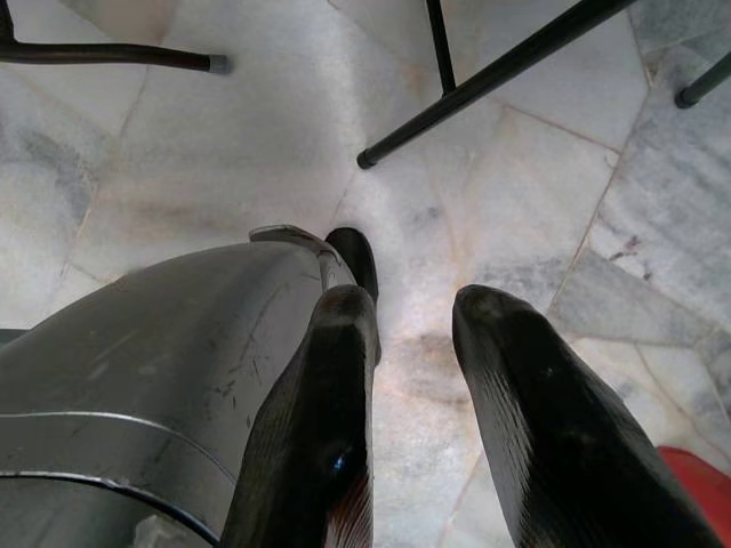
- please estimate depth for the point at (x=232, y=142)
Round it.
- 65 centimeters
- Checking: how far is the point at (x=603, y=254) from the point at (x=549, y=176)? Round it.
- 13 centimeters
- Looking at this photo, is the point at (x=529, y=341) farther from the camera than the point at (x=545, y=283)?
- no
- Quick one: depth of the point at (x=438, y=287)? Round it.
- 64 centimeters
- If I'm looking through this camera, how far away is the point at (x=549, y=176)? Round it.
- 63 centimeters
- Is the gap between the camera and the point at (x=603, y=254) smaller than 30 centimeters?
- no
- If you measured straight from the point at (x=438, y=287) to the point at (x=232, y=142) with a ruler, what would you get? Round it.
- 35 centimeters
